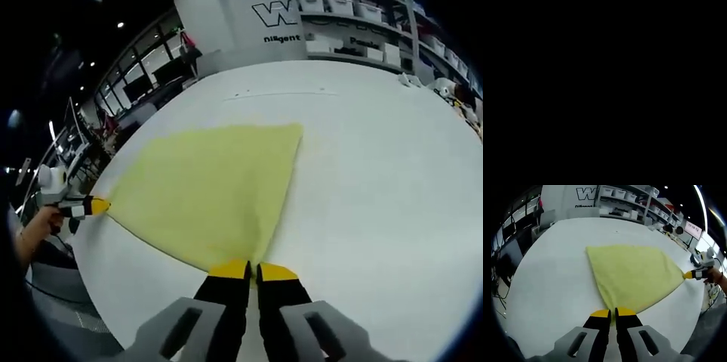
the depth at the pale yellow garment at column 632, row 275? 183mm, roughly.
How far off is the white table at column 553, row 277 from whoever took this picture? Around 148mm.
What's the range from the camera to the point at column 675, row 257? Maybe 371mm.
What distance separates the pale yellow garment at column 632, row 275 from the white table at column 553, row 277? Somewhere around 190mm.
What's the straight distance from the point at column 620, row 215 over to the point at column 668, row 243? About 1779mm.
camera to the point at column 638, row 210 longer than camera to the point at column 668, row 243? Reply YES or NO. YES
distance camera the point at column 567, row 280 Around 150mm.
